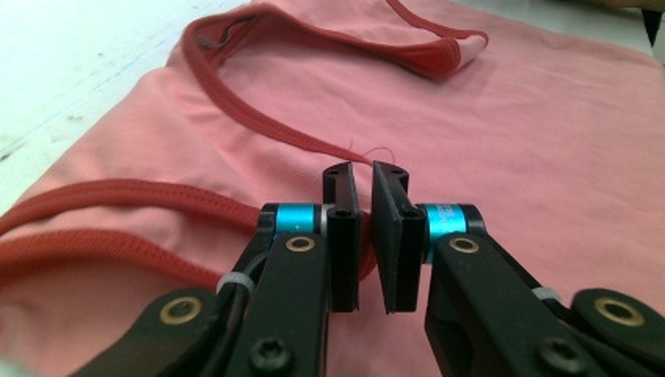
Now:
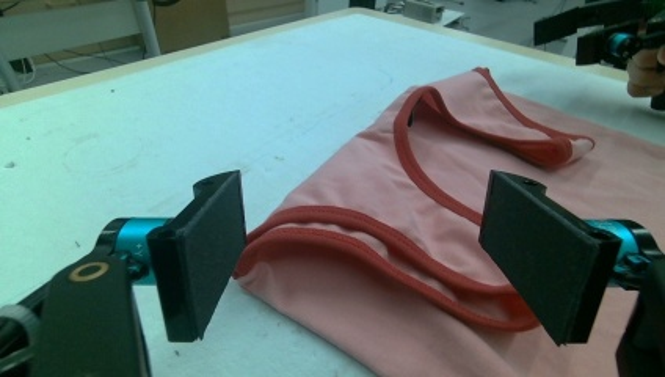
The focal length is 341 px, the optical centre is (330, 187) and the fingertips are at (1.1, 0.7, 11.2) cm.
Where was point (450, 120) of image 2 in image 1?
[309, 31]
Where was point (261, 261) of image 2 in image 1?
[5, 304]
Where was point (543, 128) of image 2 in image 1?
[432, 26]
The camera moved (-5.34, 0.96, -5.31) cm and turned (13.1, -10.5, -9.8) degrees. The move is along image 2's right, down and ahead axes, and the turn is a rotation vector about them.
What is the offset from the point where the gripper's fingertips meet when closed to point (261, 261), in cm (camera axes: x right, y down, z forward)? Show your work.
Same point in image 1: (5, 304)
Lens distortion: small
Without the rotation = (5, 304) rotated by (-13.1, 10.5, 9.8) degrees = (68, 323)
Disparity in x = 68 - 261 = -193 px
Pixels from centre = 68 - 330 = -262 px
Depth = (focal length × move right - pixels from centre × move ahead) / disparity = (341 × (-5.34) - (-262) × (-5.31)) / (-193) = (-1820.94 - 1391.22) / (-193) = -3212.16 / (-193) = 16.6 cm
Right of the camera = (x - centre x) × depth / focal length = (261 - 330) × 16.6 / 341 = -3.4 cm
Down from the camera = (y - centre y) × depth / focal length = (261 - 187) × 16.6 / 341 = 3.6 cm
From the fingertips = (right, down, depth) - fingertips = (-3.4, 3.6, 16.6) - (1.1, 0.7, 11.2) = (-4.5, 2.9, 5.4) cm
Between the fingers? no
